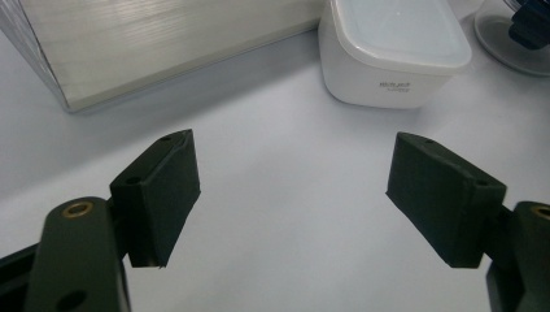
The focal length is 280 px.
<question>How much further from the lens than pixel <94, 154> is pixel <362, 98>? Reply in plain English.</question>
<answer>Close to 0.047 m.</answer>
<question>From where the camera sits, does pixel <143, 159> lie nearer than pixel <130, 65>?</question>
<answer>yes</answer>
<question>Estimate the true distance between pixel <439, 128> and pixel <130, 65>. Reply in plain English.</question>
<answer>roughly 0.283 m</answer>
<question>How long would a straight line from pixel <352, 222> to pixel <362, 98> be? Reply in plain English.</question>
<answer>Roughly 0.110 m.</answer>
